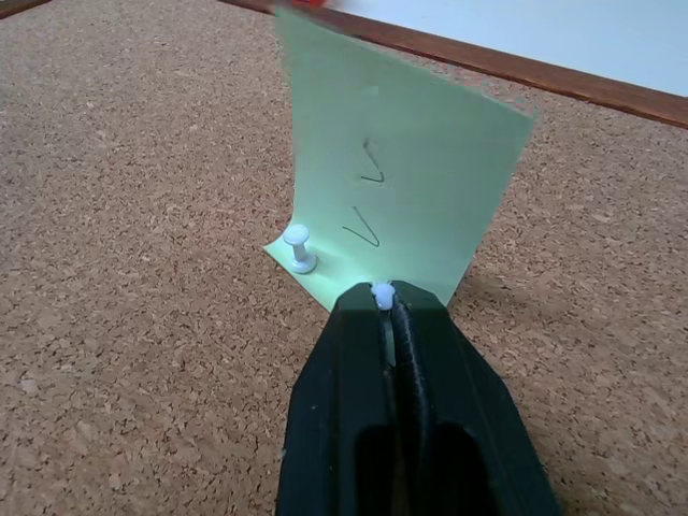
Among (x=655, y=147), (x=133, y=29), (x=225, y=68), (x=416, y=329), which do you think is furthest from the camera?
(x=133, y=29)

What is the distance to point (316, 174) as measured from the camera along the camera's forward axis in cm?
10.3

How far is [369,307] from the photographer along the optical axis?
85 mm

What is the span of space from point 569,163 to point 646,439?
8.9 centimetres

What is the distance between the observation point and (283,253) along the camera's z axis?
119 mm

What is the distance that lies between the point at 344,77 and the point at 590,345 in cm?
8.2

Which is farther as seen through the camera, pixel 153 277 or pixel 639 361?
pixel 153 277

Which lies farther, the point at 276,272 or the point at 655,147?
the point at 655,147

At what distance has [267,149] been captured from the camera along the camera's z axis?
5.94 inches

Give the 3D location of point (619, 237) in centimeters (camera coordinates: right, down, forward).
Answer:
(8.0, -0.6, 11.9)

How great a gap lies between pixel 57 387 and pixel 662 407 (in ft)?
0.441

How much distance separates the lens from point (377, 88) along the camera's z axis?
0.265 feet

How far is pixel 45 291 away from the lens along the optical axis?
115mm

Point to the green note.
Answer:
(399,178)

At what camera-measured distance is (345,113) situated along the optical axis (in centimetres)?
9.0

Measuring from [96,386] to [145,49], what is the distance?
17.6 cm

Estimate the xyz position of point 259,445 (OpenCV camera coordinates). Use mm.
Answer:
(-16, 39, 88)

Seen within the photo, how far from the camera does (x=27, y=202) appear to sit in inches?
5.45
